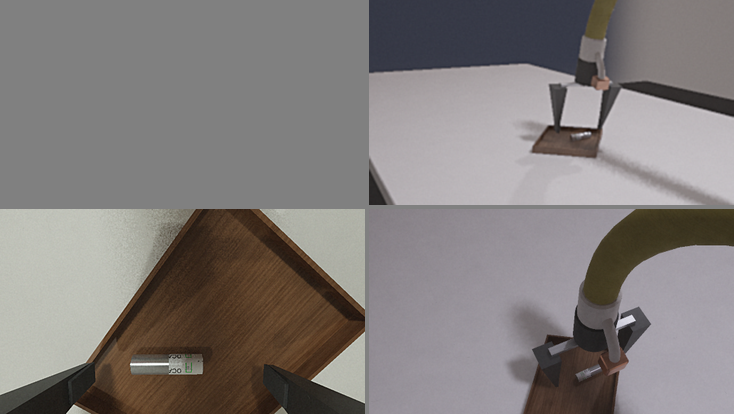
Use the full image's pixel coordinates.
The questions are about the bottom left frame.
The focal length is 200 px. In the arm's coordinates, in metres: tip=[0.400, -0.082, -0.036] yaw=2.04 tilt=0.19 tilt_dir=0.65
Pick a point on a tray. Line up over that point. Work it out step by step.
Tray: pixel (225, 317)
Going straight down, the gripper lands at: (178, 363)
Gap right in the image ~ 0.032 m
Gap up in the image ~ 0.028 m
Image right, in the arm's axes = (cos(yaw), sin(yaw)) = (cos(2.04), sin(2.04)) = (-0.452, 0.892)
Image up, in the arm's axes = (-sin(yaw), cos(yaw)) = (-0.892, -0.452)
Move = gap right * image right + gap up * image up = 0.032 * (-0.452, 0.892) + 0.028 * (-0.892, -0.452) = (-0.039, 0.016) m
New position = tip + move = (0.400, -0.082) + (-0.039, 0.016) = (0.361, -0.066) m
Length of the move = sqrt((-0.039)**2 + 0.016**2) = 0.042 m
Lined up before the move (within 0.02 m)? 0.042 >= 0.02, so no
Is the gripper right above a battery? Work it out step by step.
Battery: pixel (167, 364)
Going straight down, the gripper lands at: (178, 363)
Gap right in the image ~ -0.008 m
Gap up in the image ~ 0.000 m
Image right, in the arm's axes = (cos(yaw), sin(yaw)) = (cos(2.04), sin(2.04)) = (-0.452, 0.892)
Image up, in the arm's axes = (-sin(yaw), cos(yaw)) = (-0.892, -0.452)
Move = gap right * image right + gap up * image up = -0.008 * (-0.452, 0.892) + 0.000 * (-0.892, -0.452) = (0.004, -0.007) m
New position = tip + move = (0.400, -0.082) + (0.004, -0.007) = (0.404, -0.089) m
Length of the move = sqrt(0.004**2 + (-0.007)**2) = 0.008 m
Lined up (within 0.02 m)? 0.008 < 0.02, so yes
